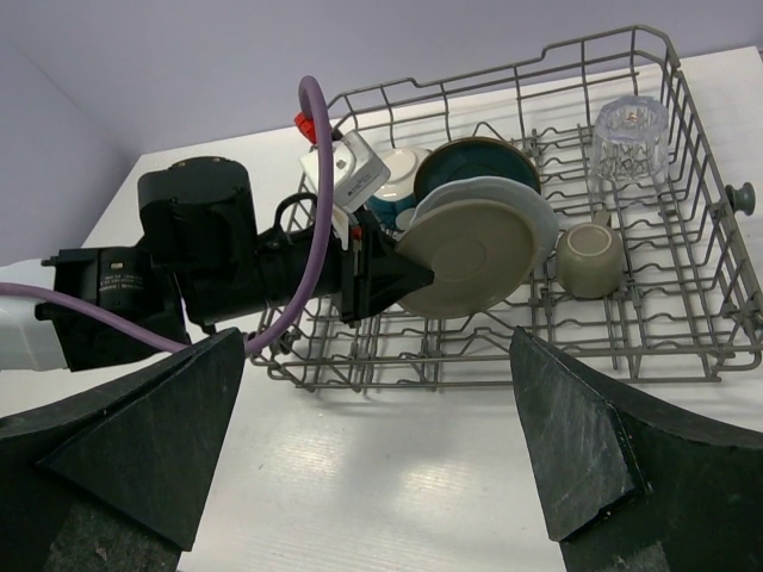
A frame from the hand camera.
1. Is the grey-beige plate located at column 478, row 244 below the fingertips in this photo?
No.
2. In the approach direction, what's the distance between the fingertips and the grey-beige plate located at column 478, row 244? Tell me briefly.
8.6 inches or so.
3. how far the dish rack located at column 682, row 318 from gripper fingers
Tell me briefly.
That's about 15.7 inches.
